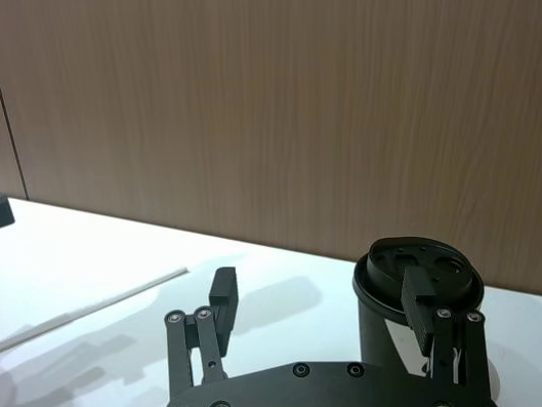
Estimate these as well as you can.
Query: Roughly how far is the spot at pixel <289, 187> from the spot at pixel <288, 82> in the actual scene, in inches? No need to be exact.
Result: approximately 5 inches
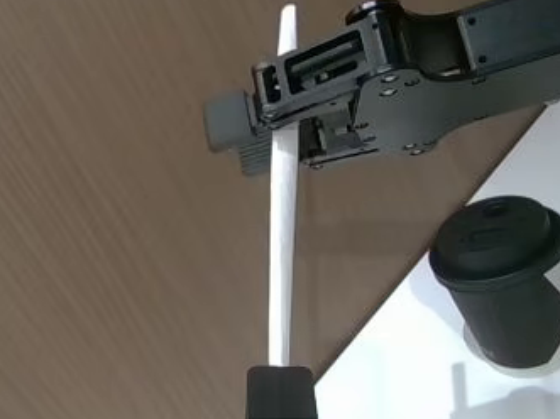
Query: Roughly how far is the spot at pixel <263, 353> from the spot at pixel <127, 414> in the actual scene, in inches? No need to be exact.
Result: approximately 5 inches
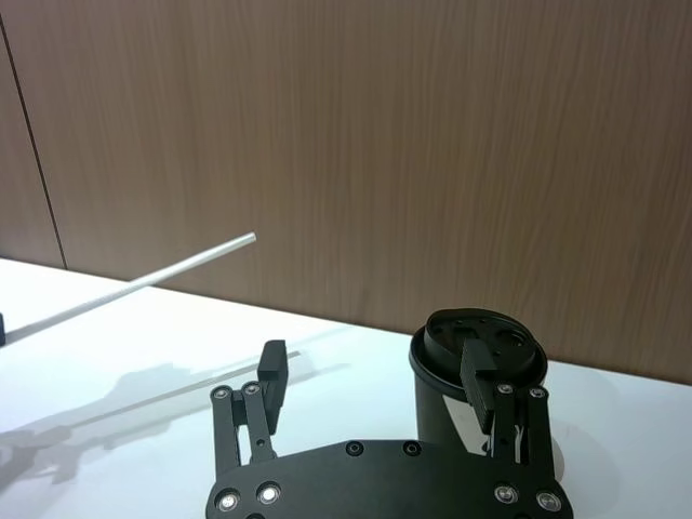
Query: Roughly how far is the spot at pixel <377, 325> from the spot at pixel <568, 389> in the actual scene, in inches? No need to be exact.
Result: approximately 8 inches
